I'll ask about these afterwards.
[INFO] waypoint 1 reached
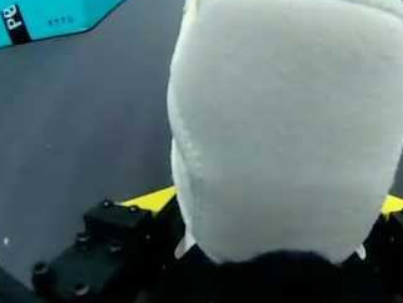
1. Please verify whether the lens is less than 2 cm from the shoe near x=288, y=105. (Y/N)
N
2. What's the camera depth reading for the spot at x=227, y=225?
6.6 cm
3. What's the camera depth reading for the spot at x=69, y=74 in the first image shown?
25.4 cm
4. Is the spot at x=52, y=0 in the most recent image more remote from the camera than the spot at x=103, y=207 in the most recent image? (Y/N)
Y
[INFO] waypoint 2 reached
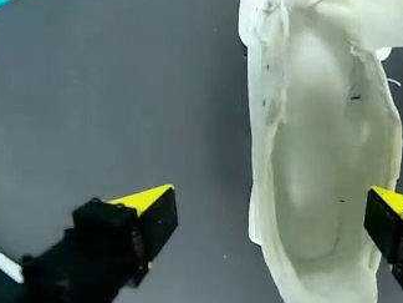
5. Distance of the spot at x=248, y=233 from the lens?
22.0 cm
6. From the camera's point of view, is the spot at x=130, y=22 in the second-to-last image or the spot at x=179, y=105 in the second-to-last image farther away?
the spot at x=130, y=22 in the second-to-last image
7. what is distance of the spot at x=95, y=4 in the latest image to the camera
24.0 cm
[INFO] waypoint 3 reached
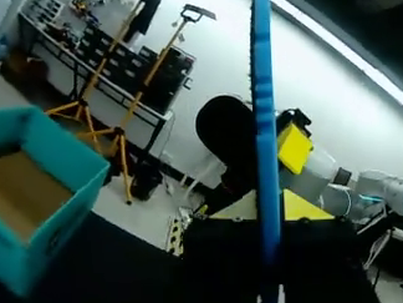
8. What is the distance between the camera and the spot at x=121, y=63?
258.8 cm
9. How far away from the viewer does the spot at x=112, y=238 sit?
63.4 cm
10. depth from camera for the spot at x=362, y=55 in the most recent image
257.7 cm
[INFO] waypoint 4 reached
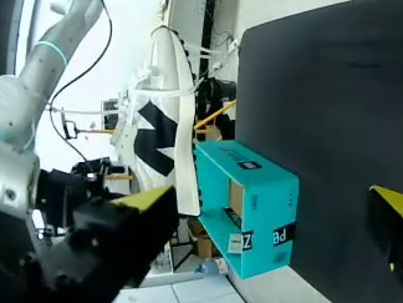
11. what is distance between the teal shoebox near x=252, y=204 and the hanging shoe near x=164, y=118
33.1 cm
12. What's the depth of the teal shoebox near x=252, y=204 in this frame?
58.6 cm
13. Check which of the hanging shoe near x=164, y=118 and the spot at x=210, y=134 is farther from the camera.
the spot at x=210, y=134
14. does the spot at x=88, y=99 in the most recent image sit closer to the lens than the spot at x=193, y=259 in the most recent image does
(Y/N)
Y
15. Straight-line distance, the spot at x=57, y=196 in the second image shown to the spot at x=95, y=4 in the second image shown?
21.6 cm
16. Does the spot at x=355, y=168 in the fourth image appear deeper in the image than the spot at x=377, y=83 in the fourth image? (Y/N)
Y
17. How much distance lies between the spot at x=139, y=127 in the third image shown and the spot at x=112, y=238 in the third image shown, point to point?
258.9 cm
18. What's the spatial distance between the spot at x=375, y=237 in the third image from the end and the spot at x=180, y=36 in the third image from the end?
21.0 cm
